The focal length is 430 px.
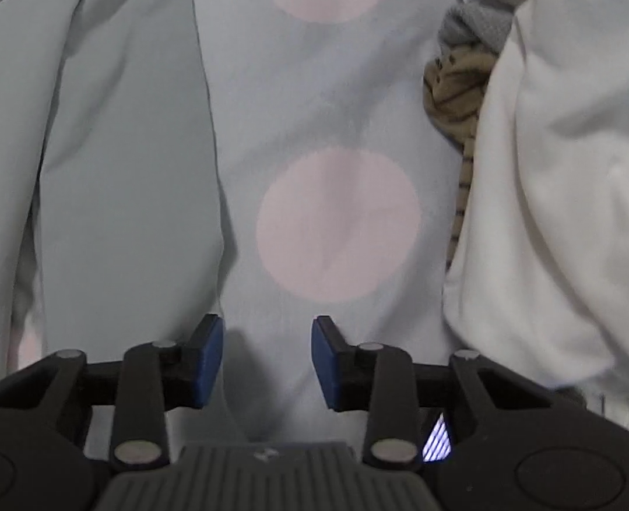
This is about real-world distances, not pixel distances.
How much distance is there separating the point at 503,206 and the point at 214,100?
14.5cm

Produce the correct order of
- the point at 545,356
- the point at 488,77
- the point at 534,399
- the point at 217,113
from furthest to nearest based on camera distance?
the point at 217,113, the point at 488,77, the point at 545,356, the point at 534,399

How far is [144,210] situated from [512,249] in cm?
15.8

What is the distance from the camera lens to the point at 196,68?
21.0 centimetres

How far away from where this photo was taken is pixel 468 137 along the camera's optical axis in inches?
7.21

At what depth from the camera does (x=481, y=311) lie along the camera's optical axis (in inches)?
5.79

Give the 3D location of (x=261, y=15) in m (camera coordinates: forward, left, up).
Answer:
(0.218, 0.027, 0.134)

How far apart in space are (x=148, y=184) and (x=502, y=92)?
0.16 m

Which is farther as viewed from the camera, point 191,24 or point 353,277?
point 191,24

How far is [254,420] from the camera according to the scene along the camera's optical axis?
6.87 inches

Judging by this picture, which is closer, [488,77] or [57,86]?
[488,77]

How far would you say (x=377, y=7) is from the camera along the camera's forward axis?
219mm

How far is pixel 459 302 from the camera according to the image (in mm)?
161

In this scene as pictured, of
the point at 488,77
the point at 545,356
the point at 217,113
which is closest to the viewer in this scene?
the point at 545,356

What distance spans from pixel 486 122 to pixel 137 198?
15.8cm

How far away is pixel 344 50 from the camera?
0.695 feet

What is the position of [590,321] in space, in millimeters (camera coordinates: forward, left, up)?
(131, -98, -25)

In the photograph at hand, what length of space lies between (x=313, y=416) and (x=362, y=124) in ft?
0.44

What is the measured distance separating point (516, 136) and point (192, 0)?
19.8cm

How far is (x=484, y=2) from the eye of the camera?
0.16 metres

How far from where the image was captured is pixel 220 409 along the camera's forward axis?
6.45 inches

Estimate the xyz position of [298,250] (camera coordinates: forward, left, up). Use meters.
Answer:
(0.189, 0.007, 0.002)

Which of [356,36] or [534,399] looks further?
[356,36]
